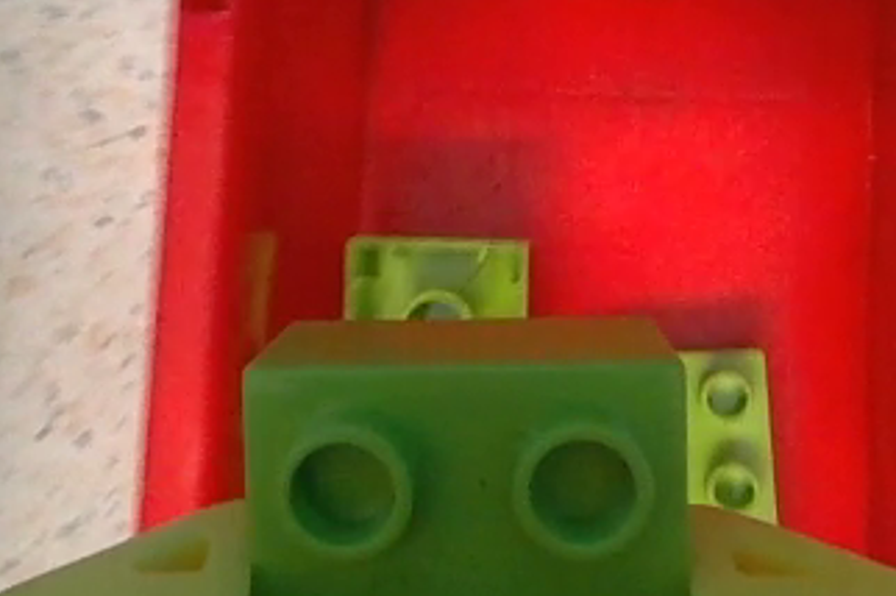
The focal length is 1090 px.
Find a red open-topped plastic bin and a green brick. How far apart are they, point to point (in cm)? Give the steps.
Red open-topped plastic bin: at (738, 23), depth ≈ 21.1 cm
Green brick: at (466, 488), depth ≈ 7.1 cm
Difference in the image plane ≈ 7.2 cm
Depth difference = 21.1 - 7.1 = 14.0 cm
Total distance = sqrt(difference in the image plane^2 + depth difference^2) = sqrt(7.2^2 + 14.0^2) = 15.7 cm
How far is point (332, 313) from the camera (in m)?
0.192
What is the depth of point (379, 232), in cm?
21.3
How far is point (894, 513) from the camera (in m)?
0.182
